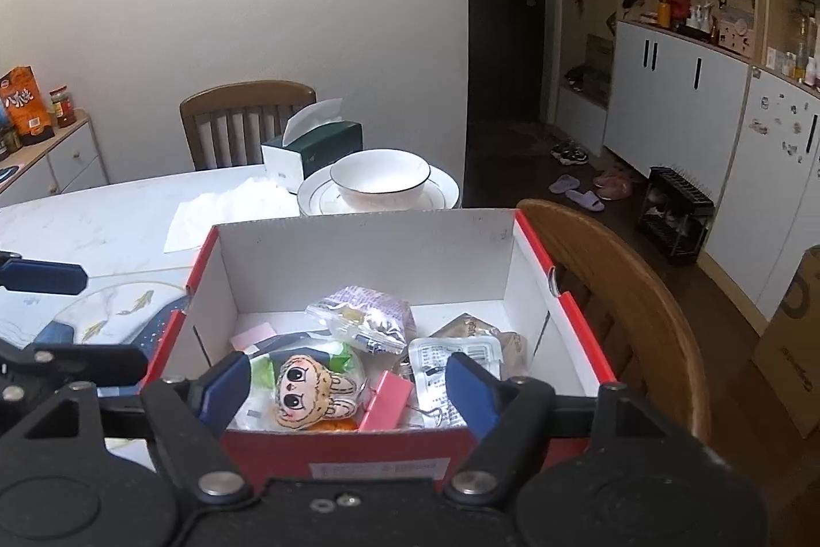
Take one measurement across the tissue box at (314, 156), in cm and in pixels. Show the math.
Actual span ~ 16.0 cm
Opposite edges: (266, 170), (362, 144)
Apparent span = sqrt((362 - 266)**2 + (170 - 144)**2) = 99 px
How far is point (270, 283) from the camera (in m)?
0.407
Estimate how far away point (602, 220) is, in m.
1.880
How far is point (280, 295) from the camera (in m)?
0.416
